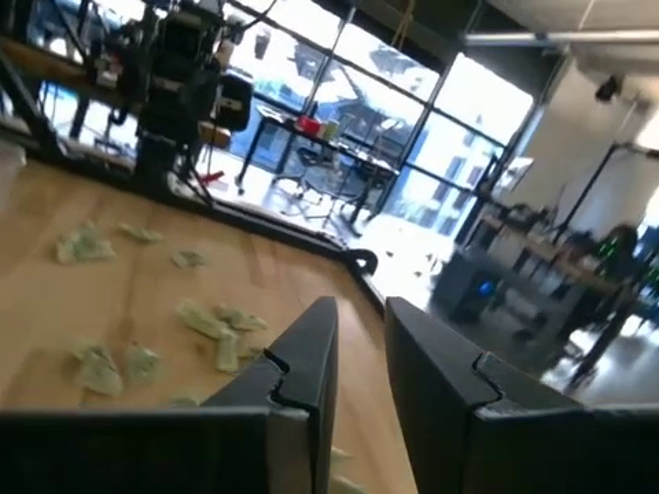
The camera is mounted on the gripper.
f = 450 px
Operator: If I'm looking through this camera, how far away is pixel x=488, y=244 in m? Answer in JSON.
Robot: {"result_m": 4.14}
Operator: From where this photo was taken, how far away is pixel x=567, y=142 in m? Answer in JSON.
Robot: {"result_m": 4.52}
Operator: Who's closer to the camera, pixel x=349, y=41 or pixel x=89, y=222? Answer in JSON.
Robot: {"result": "pixel x=89, y=222"}
Operator: what depth is pixel x=371, y=132 at
(in m) Answer in JSON.
Robot: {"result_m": 4.58}
Operator: I want to know how far pixel x=488, y=244 is from pixel x=632, y=139. (in m) Answer in JSON.
Robot: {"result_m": 1.83}
